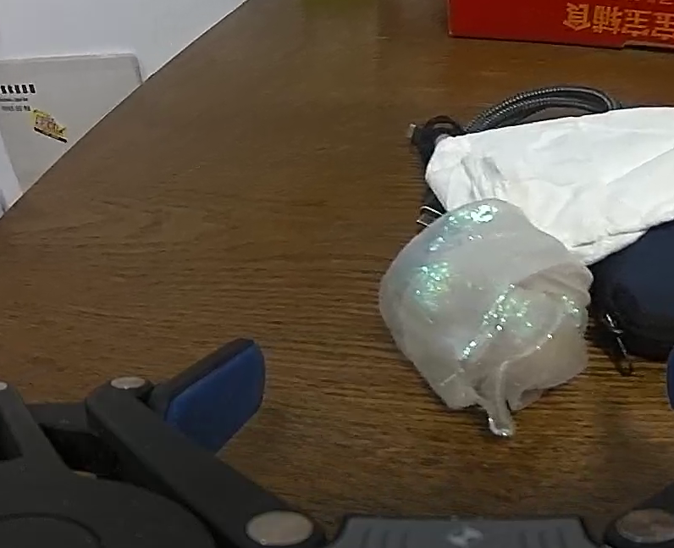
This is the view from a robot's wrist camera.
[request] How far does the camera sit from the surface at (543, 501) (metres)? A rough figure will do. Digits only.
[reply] 0.17
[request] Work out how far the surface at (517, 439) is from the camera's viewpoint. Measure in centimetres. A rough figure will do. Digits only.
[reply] 19
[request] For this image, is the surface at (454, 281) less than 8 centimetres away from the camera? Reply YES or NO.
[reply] NO.
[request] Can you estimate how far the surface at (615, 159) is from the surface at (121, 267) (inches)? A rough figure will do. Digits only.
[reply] 9
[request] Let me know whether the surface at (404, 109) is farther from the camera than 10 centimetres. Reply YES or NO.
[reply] YES.
